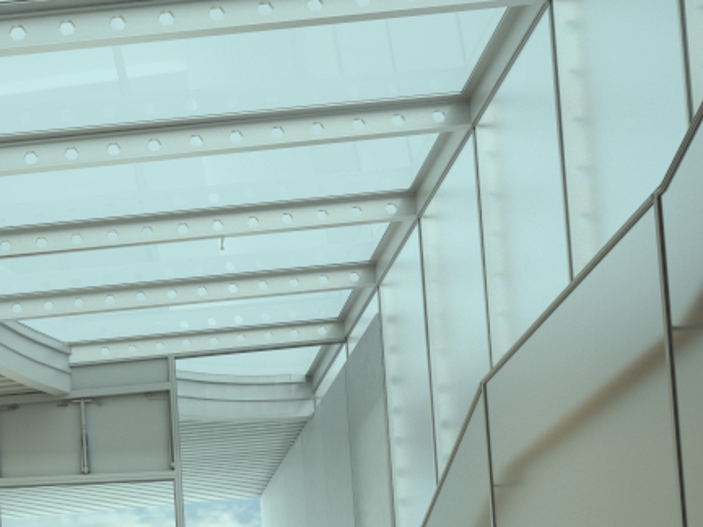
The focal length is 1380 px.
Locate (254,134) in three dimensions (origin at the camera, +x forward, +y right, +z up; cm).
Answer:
(1087, -72, 89)

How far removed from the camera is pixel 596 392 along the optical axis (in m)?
4.06

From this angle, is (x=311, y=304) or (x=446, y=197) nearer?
(x=446, y=197)

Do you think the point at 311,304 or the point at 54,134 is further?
the point at 311,304

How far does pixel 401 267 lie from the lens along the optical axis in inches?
527

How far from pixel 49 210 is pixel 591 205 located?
4931mm

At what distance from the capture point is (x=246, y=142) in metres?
10.8

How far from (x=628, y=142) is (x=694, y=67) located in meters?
0.80

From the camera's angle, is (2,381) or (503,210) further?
(2,381)

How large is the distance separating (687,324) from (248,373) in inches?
483

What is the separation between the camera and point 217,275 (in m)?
14.0

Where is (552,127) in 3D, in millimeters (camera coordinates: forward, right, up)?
(9463, 1211, 760)

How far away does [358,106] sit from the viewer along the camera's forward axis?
1103 centimetres

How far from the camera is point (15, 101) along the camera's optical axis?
32.9 feet

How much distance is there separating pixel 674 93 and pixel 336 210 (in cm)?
526

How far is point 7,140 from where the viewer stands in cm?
1049

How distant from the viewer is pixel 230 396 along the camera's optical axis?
1546 centimetres

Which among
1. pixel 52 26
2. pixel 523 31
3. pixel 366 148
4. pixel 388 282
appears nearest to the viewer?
pixel 52 26

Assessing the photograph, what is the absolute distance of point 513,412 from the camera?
478 centimetres

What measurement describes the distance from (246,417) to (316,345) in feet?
3.69

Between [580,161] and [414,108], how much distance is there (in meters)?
2.45

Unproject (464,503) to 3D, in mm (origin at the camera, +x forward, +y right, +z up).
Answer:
(5320, 441, -878)

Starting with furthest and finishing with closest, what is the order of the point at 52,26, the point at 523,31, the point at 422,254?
the point at 422,254, the point at 523,31, the point at 52,26
